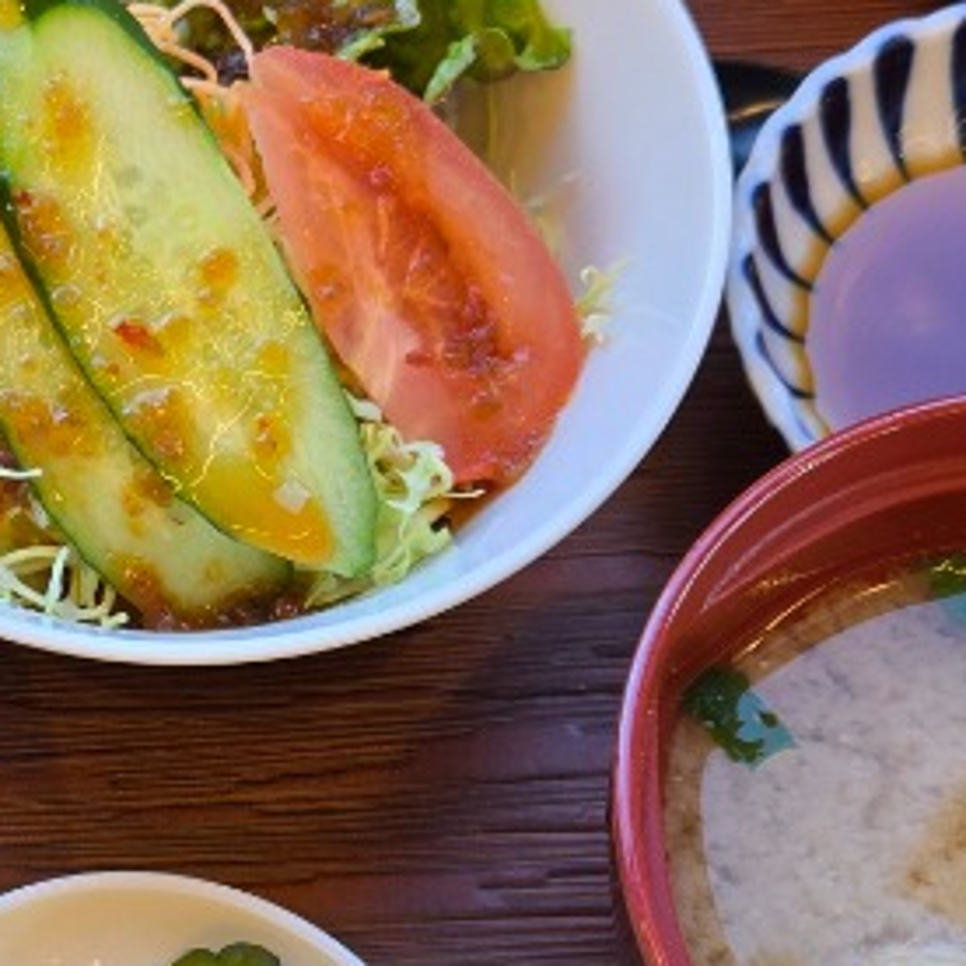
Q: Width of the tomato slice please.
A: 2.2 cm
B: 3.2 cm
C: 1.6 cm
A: B
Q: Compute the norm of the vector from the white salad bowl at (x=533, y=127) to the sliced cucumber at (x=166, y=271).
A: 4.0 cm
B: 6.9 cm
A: B
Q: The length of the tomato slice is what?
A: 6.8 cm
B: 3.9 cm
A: A
